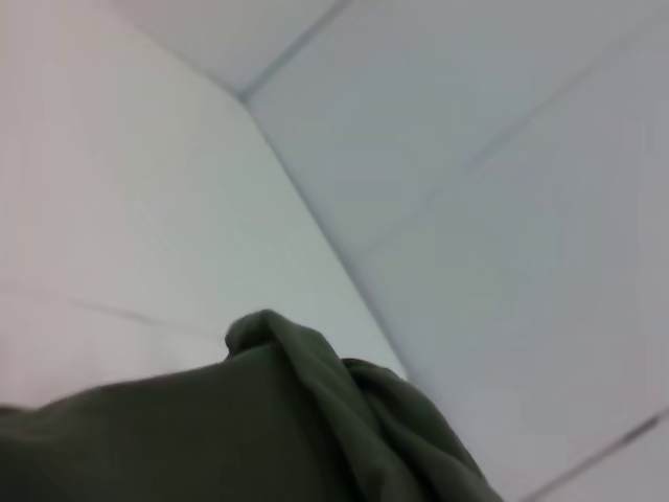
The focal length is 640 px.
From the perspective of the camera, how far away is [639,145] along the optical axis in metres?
0.698

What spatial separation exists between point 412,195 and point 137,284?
0.475 metres

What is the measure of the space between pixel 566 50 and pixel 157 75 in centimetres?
49.1

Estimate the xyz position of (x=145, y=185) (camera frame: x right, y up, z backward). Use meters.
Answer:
(-0.157, 0.060, -0.550)

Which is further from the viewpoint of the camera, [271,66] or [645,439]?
[271,66]

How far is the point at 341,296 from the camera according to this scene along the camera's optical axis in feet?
2.510

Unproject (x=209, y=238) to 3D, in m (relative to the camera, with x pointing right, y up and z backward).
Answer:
(-0.107, 0.015, -0.579)

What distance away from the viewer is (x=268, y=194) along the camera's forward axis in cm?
80.8

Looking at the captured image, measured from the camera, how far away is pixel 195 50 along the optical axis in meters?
0.949

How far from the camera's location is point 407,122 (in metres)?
0.862

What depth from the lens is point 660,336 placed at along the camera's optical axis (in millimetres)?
646

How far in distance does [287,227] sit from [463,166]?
23.4cm

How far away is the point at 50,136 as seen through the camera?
481mm

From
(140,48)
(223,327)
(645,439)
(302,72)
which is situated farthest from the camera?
(302,72)

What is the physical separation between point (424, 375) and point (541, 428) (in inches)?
5.70

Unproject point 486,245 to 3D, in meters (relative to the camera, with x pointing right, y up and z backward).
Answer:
(0.190, 0.012, -0.764)

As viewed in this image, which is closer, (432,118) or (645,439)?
(645,439)

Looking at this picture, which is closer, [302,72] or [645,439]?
[645,439]

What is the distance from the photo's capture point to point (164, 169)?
606 mm

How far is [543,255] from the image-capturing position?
28.59 inches

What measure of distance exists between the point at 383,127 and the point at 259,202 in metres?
0.228

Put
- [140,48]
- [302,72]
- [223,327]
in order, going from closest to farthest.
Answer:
[223,327]
[140,48]
[302,72]

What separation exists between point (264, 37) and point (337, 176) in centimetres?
26.1
